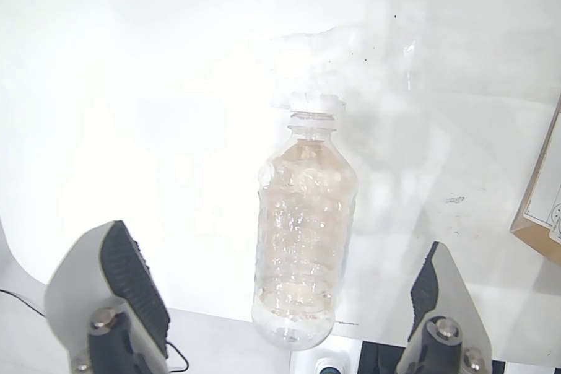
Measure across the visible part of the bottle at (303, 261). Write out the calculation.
Real span ≈ 16.8 cm
Opposite edges: (299, 350), (312, 112)
Span in pixels = sqrt((312 - 299)^2 + (350 - 112)^2) = 238 px
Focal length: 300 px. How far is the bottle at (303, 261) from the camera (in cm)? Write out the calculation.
Distance from the camera = focal length * real span / span in pixels = 300 * 16.8 / 238 = 21.2 cm
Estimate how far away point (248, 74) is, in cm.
21.4
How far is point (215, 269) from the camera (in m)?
0.28
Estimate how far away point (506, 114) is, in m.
0.20
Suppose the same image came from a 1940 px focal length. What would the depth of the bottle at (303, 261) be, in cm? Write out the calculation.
Distance from the camera = focal length * real span / span in pixels = 1940 * 16.8 / 238 = 136.9 cm
